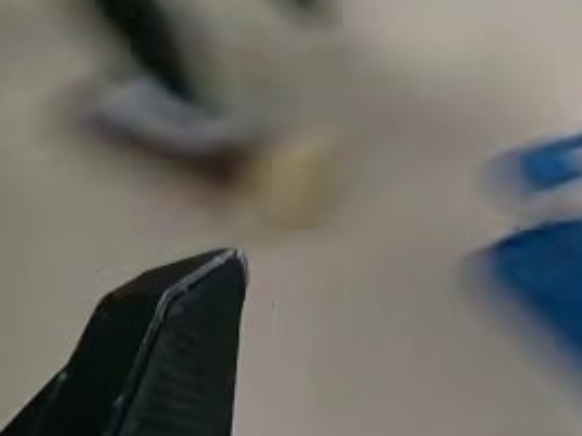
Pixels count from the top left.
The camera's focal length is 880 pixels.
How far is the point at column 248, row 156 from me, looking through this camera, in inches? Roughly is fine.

11in.

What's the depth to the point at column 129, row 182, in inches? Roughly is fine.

12in.

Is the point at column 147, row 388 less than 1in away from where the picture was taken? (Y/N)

N.

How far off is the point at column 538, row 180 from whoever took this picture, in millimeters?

267mm.

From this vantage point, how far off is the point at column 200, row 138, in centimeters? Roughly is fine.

30cm.

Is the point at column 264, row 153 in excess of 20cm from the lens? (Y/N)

Y.

